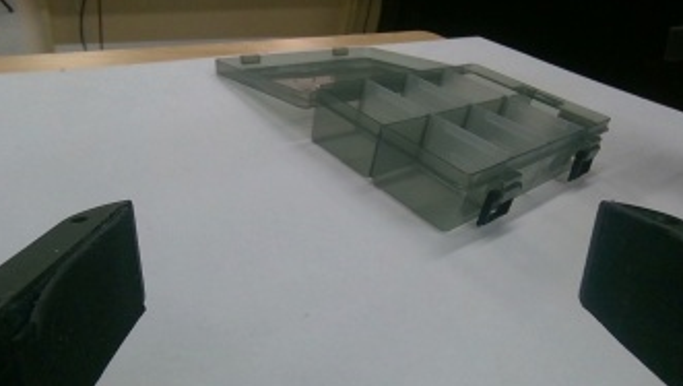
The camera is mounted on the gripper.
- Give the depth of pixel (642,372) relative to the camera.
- 8.0 inches
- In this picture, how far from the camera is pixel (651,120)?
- 20.1 inches
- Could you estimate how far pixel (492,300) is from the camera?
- 8.8 inches
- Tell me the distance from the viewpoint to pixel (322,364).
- 6.8 inches
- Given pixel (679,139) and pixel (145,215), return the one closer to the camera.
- pixel (145,215)
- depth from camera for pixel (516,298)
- 9.0 inches
